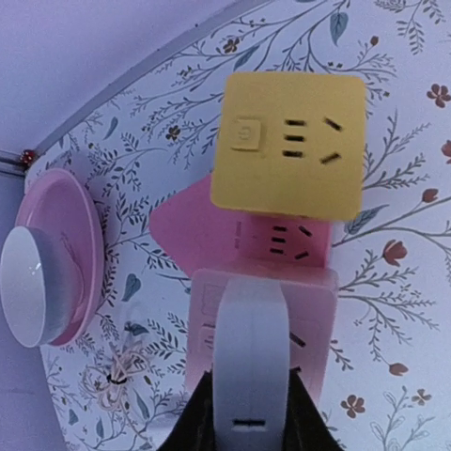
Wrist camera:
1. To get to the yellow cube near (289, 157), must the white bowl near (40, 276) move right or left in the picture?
Right
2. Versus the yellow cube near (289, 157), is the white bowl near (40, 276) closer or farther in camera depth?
Farther
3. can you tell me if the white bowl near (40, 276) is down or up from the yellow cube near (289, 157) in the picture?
Down
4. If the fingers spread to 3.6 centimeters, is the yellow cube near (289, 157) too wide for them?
Yes
